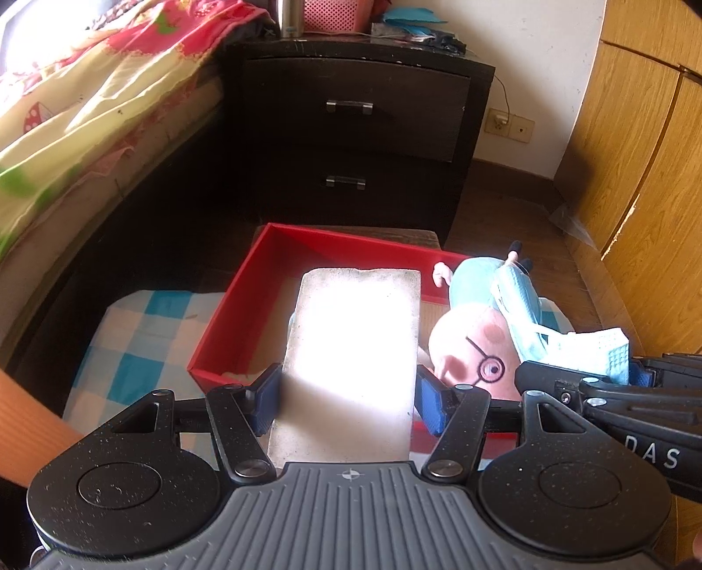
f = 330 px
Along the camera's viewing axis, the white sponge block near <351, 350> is 13 cm out.
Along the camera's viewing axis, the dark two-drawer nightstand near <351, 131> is 62 cm out.
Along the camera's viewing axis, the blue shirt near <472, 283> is 28 cm out.
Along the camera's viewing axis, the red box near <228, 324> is 27 cm out.
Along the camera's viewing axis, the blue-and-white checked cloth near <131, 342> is 30 cm out.
